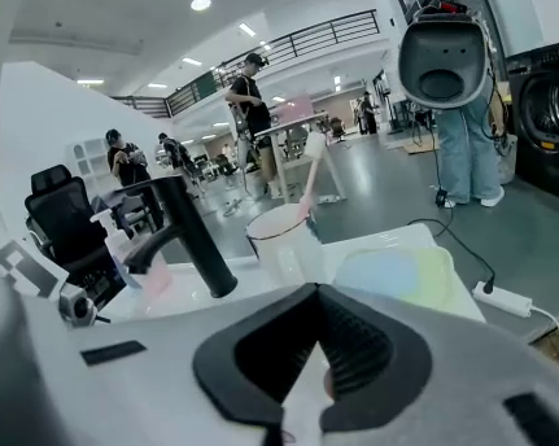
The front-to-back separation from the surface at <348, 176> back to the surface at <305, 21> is 1.62 m.
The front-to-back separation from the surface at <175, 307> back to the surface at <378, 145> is 2.79 m.
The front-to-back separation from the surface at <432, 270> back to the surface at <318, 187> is 2.01 m.
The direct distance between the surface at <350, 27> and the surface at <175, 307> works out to 6.51 m.
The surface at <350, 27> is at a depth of 3.42 m.
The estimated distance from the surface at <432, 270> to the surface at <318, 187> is 2.09 m.
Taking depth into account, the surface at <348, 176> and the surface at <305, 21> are 5.42 m apart.
